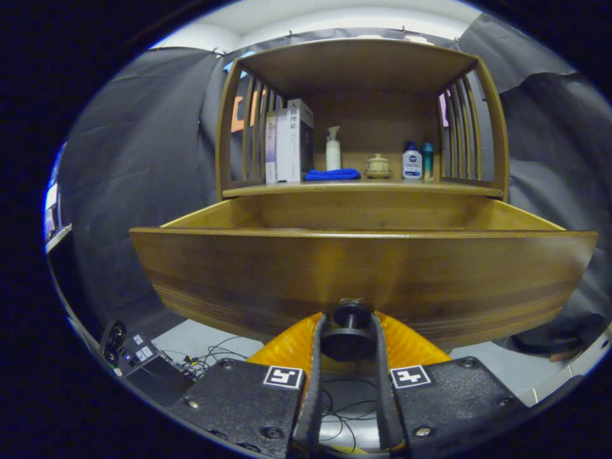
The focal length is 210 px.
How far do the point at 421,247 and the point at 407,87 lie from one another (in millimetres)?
679

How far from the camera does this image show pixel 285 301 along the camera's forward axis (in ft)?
0.483

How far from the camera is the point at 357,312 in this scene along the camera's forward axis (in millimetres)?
124

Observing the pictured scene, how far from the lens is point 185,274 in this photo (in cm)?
17.0

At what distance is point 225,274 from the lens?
154 millimetres

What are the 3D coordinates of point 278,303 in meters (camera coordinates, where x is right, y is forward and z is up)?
(-0.023, 0.149, -0.064)

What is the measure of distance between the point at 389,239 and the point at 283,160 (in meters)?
0.479

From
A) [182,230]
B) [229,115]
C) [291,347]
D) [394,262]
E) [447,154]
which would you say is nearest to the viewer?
[291,347]

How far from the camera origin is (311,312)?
0.473 ft

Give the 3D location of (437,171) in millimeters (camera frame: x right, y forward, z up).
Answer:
(422, 550, 229)

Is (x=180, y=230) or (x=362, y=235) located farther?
(x=180, y=230)

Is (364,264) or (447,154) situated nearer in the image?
(364,264)

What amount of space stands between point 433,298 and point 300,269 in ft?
0.322

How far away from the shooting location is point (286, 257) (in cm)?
13.6

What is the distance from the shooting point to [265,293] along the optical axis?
5.88 inches

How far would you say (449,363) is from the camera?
51mm

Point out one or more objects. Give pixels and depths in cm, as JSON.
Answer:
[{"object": "tabletop", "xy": [362, 189], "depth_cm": 31.5}, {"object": "folded cloth", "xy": [332, 174], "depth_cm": 52.0}, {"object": "counter", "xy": [448, 189], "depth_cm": 27.2}, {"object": "lidded jar", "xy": [377, 166], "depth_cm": 53.9}, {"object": "drawer knob", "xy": [349, 335], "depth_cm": 9.8}, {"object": "spray bottle", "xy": [333, 148], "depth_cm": 58.8}]

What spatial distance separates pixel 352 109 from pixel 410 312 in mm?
703
